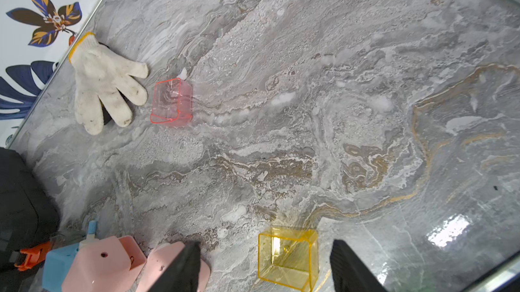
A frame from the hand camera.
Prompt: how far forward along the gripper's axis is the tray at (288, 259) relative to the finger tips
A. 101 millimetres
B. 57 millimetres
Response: A

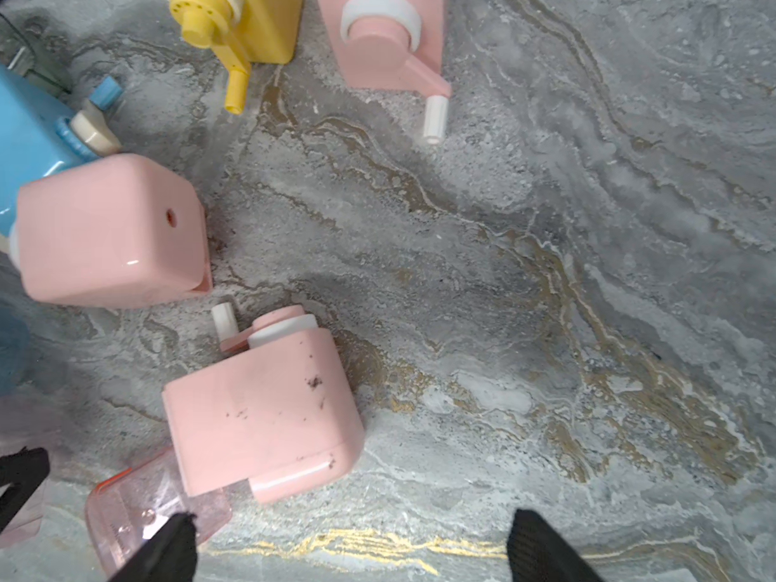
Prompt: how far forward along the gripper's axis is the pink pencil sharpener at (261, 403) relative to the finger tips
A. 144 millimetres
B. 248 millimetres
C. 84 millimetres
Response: C

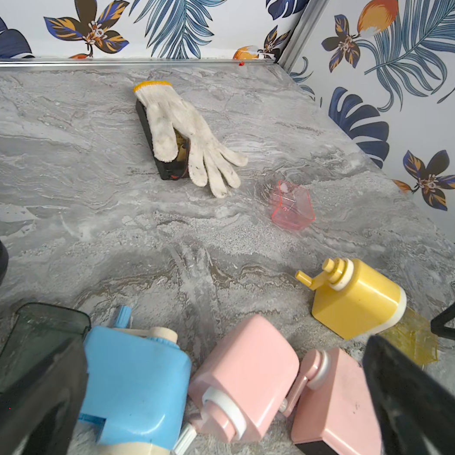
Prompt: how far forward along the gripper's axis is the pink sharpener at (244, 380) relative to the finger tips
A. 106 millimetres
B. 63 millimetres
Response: B

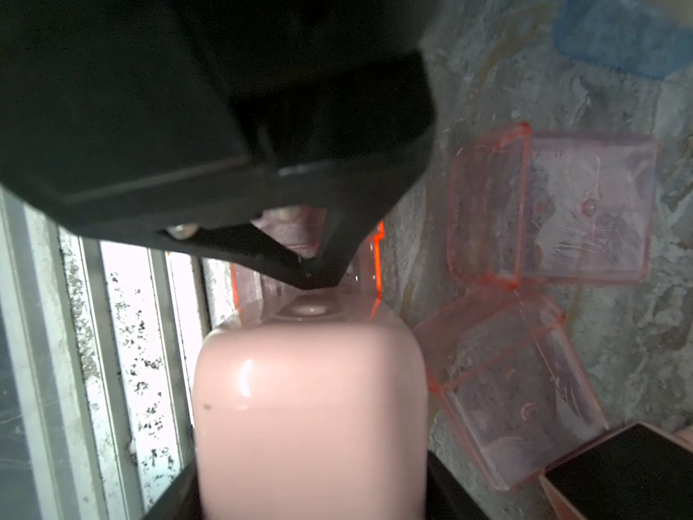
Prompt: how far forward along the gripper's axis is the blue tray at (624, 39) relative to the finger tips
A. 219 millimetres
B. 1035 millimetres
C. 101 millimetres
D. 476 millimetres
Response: C

